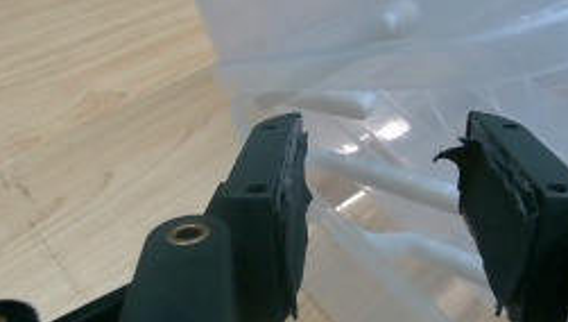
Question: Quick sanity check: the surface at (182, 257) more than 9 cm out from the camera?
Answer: no

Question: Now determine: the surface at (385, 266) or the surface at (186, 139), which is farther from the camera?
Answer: My answer is the surface at (186, 139).

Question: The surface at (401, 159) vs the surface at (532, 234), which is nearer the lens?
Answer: Looks like the surface at (532, 234).

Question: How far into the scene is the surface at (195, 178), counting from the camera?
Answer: Roughly 34.7 cm from the viewpoint.

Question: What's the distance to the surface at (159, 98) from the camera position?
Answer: About 39.3 cm.

